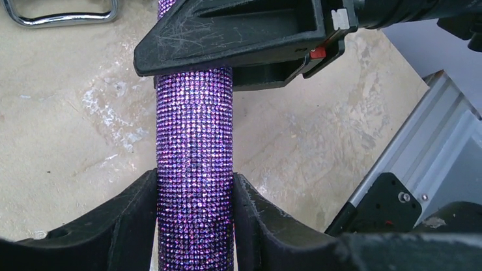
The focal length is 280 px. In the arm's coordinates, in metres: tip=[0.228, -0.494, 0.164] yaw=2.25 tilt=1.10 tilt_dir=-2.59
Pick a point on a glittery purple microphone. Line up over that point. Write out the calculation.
Glittery purple microphone: pixel (195, 92)
Where the gripper would land: (195, 178)
Offset right in the image: about -0.006 m
Offset up in the image: about 0.039 m
Image right, in the arm's axes = (cos(yaw), sin(yaw)) = (cos(2.25), sin(2.25)) = (-0.628, 0.778)
Image up, in the arm's axes = (-sin(yaw), cos(yaw)) = (-0.778, -0.628)
Move = offset right * image right + offset up * image up = -0.006 * (-0.628, 0.778) + 0.039 * (-0.778, -0.628) = (-0.027, -0.029) m
Goal = tip + move = (0.228, -0.494) + (-0.027, -0.029) = (0.201, -0.523) m
Distance to move = sqrt((-0.027)^2 + (-0.029)^2) = 0.040 m
Lined up to begin with (within 0.02 m)? 0.040 >= 0.02, so no
